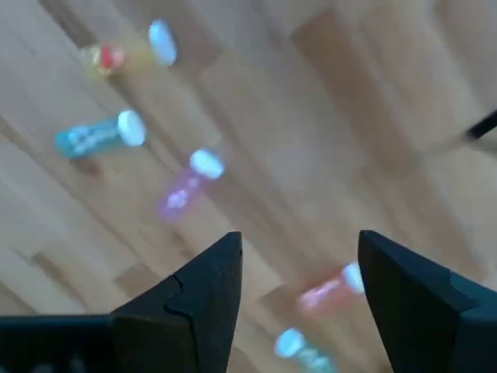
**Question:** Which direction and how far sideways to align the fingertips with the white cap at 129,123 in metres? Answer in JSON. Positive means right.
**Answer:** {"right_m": -0.121}

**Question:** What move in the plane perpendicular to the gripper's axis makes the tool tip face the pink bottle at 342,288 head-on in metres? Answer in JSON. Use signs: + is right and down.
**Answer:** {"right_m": 0.057, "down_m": 0.157}

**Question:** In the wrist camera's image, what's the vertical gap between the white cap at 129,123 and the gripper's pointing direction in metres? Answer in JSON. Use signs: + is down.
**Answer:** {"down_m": -0.011}

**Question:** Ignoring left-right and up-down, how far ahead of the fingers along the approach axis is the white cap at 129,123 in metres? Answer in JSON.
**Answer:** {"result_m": 0.161}

